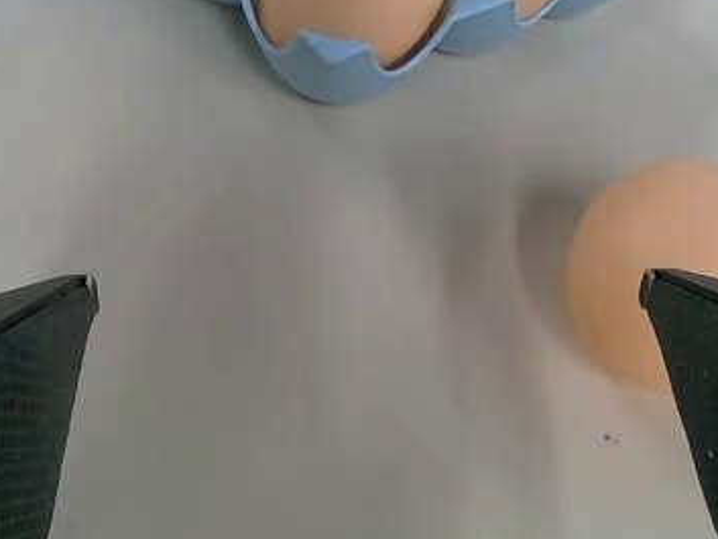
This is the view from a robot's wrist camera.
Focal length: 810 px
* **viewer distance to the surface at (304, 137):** 21.1 centimetres.
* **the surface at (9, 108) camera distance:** 20.0 centimetres.
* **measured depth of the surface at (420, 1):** 19.3 centimetres.
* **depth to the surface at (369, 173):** 20.5 centimetres.
